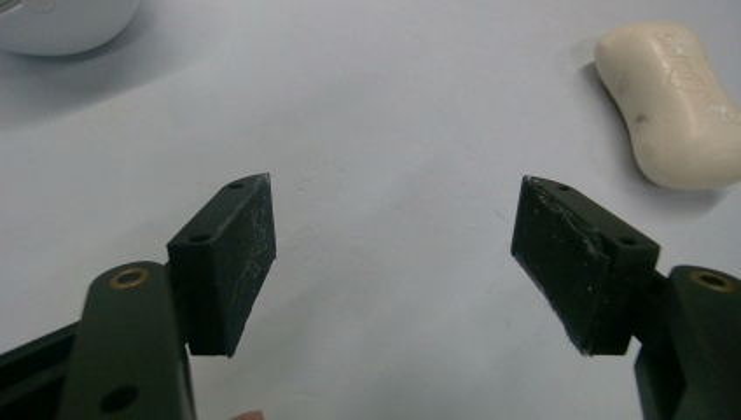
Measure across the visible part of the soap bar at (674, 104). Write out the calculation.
True size ≈ 8.9 cm
Opposite edges: (639, 22), (710, 188)
Size in pixels = √((710 − 639)² + (188 − 22)²) = 181 px
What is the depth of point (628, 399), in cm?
14.2
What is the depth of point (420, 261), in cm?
15.6
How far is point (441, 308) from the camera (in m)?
0.149
